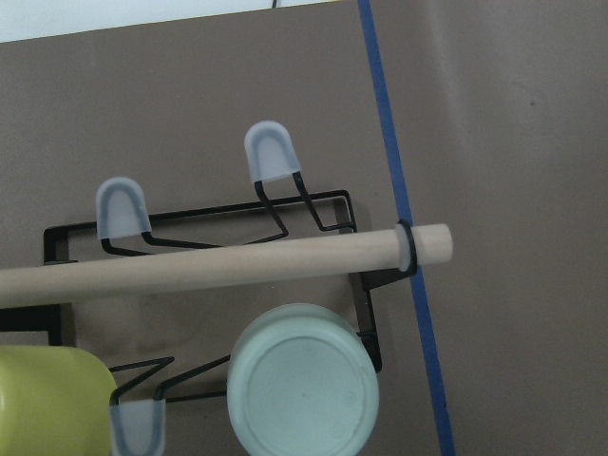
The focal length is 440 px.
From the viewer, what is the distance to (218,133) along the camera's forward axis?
35.3cm

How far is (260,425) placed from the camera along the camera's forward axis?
162 mm

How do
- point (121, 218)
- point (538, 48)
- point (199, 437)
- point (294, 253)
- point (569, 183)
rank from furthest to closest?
point (538, 48) → point (569, 183) → point (199, 437) → point (121, 218) → point (294, 253)

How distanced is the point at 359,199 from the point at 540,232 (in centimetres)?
13.9

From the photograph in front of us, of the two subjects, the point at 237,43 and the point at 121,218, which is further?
the point at 237,43

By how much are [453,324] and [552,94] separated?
8.01 inches

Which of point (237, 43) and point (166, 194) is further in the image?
point (237, 43)

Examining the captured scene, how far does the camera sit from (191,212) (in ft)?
1.090

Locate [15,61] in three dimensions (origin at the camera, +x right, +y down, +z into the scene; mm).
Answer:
(-242, -142, 369)

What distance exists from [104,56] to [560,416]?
44.8 cm

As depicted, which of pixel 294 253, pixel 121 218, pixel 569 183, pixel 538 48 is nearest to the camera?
pixel 294 253

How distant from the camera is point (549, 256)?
1.085 ft

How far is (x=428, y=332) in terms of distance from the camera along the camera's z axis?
32.1 cm

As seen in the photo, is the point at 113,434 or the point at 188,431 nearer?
the point at 113,434

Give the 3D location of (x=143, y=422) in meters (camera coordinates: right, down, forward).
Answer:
(-0.060, 0.072, 0.165)

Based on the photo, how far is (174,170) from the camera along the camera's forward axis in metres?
0.347

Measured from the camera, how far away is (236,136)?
352 mm

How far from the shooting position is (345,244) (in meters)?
0.153

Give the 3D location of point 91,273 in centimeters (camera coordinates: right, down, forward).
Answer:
(-7.3, 1.5, 15.2)

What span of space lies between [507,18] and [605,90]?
0.325 ft

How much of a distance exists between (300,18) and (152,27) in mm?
126

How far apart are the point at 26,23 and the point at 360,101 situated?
0.397 meters

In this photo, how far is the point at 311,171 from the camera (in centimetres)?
34.5
